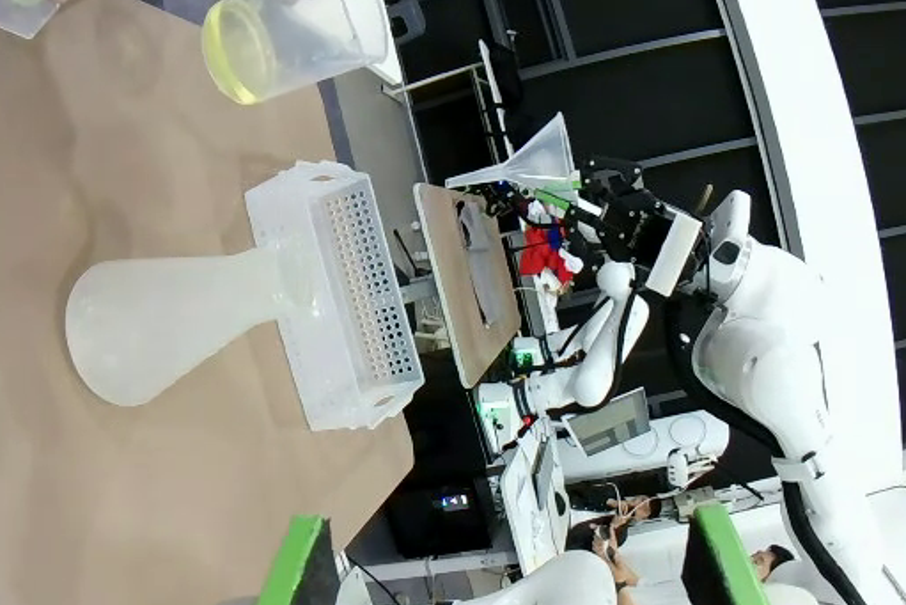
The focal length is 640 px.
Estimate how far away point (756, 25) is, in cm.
395.4
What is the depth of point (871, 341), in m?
4.26
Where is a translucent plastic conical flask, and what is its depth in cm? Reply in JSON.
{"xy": [148, 320], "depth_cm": 35.0}
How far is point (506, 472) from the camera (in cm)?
189.4
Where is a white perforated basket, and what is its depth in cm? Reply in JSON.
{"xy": [348, 341], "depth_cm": 82.2}
